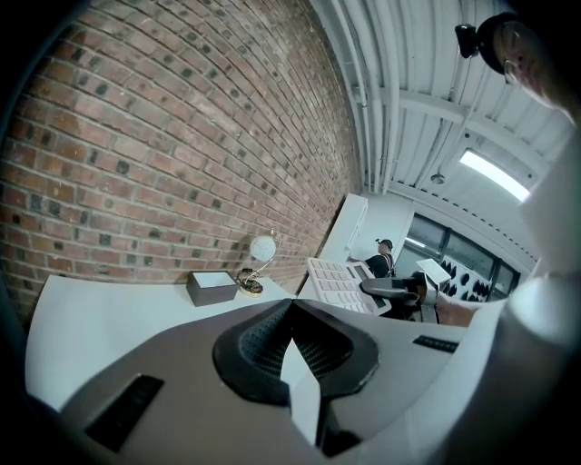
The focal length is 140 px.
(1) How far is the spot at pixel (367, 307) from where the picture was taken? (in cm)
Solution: approximately 18.5 cm
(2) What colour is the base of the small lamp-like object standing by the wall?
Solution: Its base is gold.
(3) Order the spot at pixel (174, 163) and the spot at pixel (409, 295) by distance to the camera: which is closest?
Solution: the spot at pixel (409, 295)
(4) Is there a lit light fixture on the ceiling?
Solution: Yes, a bright light is on up on the ceiling.
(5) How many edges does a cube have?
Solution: A cube has twelve edges.
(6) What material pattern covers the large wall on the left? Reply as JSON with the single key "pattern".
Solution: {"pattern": "brick"}
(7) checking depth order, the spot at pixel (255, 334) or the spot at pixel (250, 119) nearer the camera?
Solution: the spot at pixel (255, 334)
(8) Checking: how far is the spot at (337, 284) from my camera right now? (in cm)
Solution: approximately 21.6 cm
